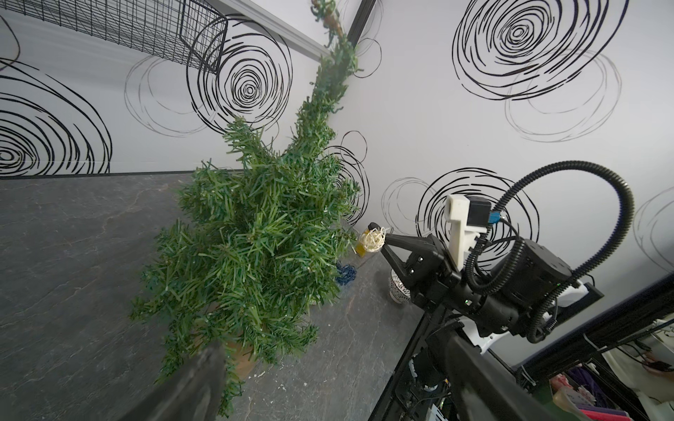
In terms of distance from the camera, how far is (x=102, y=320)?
1.130ft

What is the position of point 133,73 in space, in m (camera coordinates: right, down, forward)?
(-0.427, -0.278, 0.499)

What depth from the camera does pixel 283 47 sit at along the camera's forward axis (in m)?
0.69

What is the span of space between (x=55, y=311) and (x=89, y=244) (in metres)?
0.12

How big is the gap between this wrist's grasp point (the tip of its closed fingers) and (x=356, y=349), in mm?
479

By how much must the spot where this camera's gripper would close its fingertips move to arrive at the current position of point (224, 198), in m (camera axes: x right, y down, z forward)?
(-0.098, -0.063, 0.113)

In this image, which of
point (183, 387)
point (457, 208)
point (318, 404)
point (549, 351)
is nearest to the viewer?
point (183, 387)

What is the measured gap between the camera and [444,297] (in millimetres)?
305

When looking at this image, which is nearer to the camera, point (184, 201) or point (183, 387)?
point (183, 387)

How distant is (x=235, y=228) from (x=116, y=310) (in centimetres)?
30.7

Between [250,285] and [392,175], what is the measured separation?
0.70m

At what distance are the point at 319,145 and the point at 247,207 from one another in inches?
3.37

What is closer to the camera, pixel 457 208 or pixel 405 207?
pixel 457 208

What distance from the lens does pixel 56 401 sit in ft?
0.89

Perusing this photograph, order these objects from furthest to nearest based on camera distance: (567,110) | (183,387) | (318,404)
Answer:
1. (567,110)
2. (318,404)
3. (183,387)

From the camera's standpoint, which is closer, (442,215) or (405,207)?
(442,215)

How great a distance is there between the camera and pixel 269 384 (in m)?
0.39

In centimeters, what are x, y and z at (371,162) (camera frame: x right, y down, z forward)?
(13.6, -17.1, 86.2)

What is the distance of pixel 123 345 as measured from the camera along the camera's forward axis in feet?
1.10

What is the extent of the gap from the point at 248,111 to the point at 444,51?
607mm

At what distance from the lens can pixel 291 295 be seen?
257 millimetres

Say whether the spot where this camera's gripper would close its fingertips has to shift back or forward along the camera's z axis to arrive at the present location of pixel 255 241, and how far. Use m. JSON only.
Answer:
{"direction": "forward", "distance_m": 0.089}

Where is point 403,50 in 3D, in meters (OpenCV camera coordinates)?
(0.217, -0.480, 0.743)

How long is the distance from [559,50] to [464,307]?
63.2cm

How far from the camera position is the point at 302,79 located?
80.4cm

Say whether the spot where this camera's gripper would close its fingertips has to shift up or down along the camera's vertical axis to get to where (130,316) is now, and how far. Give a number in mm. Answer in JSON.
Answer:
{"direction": "down", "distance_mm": 48}

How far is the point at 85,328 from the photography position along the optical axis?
1.080ft
